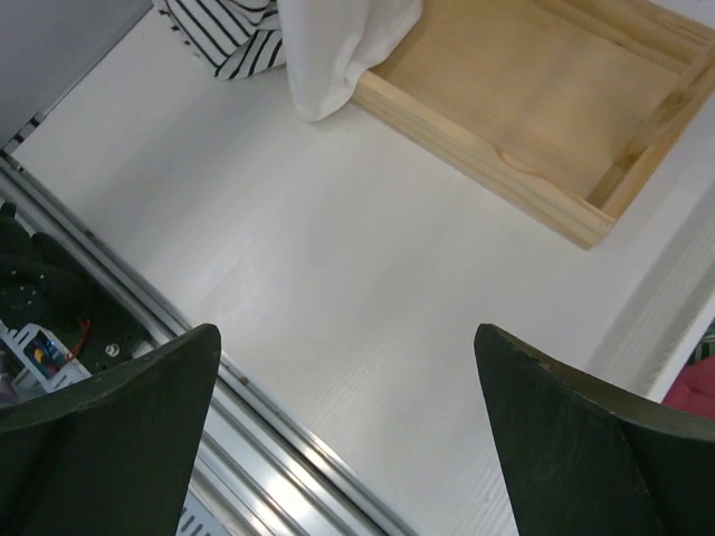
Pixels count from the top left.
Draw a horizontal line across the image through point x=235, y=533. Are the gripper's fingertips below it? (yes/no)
no
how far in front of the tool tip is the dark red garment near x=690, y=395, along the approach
about 0.063 m
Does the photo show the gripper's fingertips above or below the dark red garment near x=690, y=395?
above
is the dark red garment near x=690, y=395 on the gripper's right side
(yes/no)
yes
